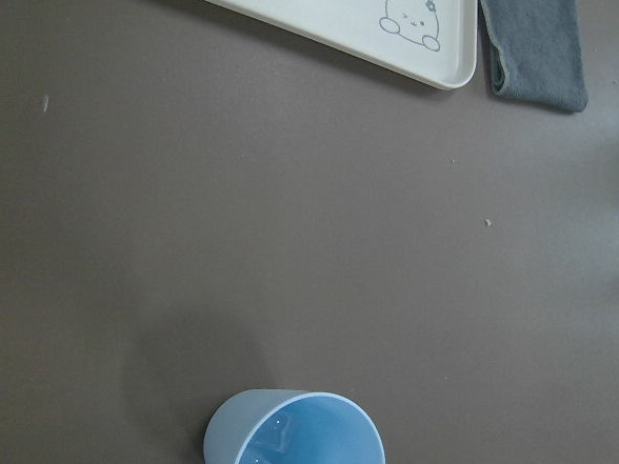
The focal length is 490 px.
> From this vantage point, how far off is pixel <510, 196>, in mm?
Roughly 416 millimeters from the viewpoint.
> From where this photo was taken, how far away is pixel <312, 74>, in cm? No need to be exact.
Somewhere near 34 centimeters.
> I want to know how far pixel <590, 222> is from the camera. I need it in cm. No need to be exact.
Pixel <590, 222> sits about 46 centimeters away.
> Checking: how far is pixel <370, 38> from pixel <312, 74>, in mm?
Roughly 61 millimeters.
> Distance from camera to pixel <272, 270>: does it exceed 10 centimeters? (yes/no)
yes
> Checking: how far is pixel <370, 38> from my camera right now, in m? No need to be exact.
0.37 meters.
